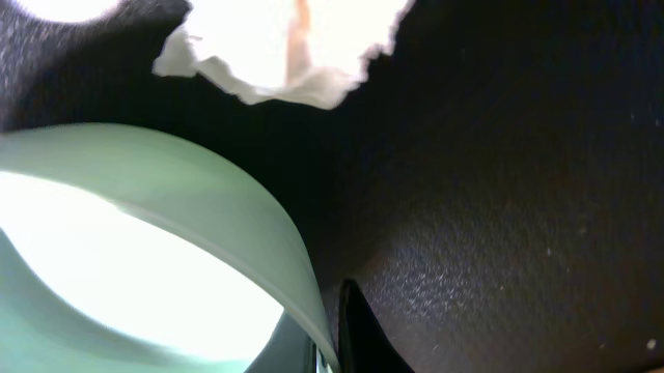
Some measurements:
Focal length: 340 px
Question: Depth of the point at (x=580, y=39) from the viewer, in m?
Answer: About 0.079m from the camera.

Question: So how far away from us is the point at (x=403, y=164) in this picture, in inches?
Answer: Estimated at 3.6in.

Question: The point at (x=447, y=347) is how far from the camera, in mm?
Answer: Roughly 141mm from the viewpoint.

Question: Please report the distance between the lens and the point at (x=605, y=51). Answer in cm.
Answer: Its depth is about 8.1cm.

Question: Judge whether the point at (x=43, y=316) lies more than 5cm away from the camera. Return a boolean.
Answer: true

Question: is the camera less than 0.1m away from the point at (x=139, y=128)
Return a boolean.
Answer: true

